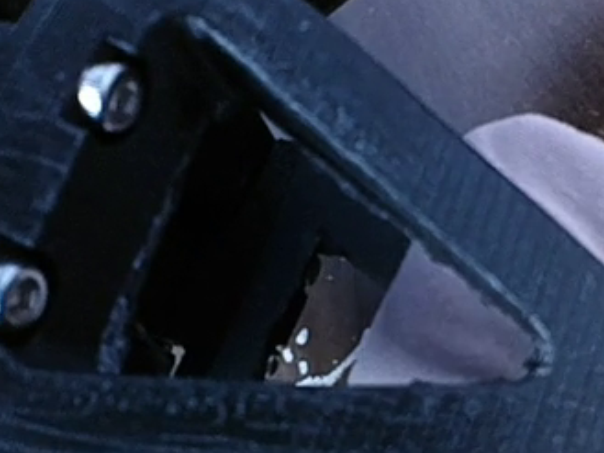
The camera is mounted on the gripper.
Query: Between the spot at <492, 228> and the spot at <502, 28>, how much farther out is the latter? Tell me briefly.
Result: It's 0.088 m farther away.
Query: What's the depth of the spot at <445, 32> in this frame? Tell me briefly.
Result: Looks like 0.165 m.
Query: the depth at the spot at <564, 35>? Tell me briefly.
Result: 0.128 m from the camera.
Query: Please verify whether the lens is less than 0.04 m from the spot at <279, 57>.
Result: no
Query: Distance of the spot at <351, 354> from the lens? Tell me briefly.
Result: Approximately 0.149 m.
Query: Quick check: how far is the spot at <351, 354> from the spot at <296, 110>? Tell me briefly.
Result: The distance is about 0.099 m.
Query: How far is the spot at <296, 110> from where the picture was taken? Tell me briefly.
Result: I'd estimate 0.060 m.
